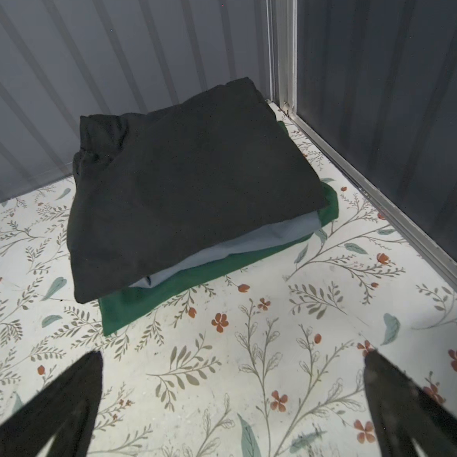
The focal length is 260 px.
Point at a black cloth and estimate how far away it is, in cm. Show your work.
Pixel: (191, 173)
Opposite edges: (70, 215), (282, 130)
Span in pixels = √((282 - 70)² + (215 - 130)²) = 228 px
Actual span ≈ 23.1 cm
Distance = focal length × actual span / span in pixels = 260 × 23.1 / 228 = 26.3 cm
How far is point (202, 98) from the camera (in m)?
0.32
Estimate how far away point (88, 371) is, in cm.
8.6
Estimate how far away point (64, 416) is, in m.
0.07
